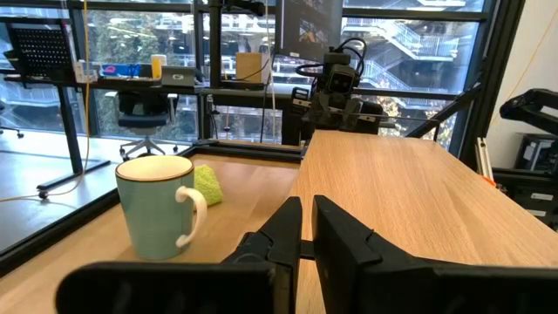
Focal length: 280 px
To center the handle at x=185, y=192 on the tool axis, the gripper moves 130 millimeters to the left and 100 millimeters down.
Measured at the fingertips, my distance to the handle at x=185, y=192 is 271 millimeters.
